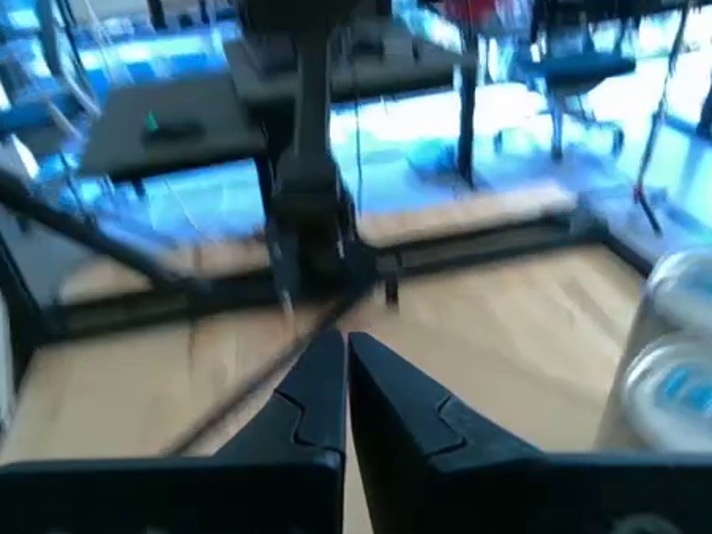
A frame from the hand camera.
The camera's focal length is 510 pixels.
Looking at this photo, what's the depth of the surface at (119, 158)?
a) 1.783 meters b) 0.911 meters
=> b)
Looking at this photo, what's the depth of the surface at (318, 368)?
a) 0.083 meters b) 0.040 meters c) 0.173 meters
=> a)
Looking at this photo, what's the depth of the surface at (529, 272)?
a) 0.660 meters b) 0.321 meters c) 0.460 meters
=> a)
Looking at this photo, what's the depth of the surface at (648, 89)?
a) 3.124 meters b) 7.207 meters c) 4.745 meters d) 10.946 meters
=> a)
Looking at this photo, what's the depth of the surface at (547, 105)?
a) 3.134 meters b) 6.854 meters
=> a)
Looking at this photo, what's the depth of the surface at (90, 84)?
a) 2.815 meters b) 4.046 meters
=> a)
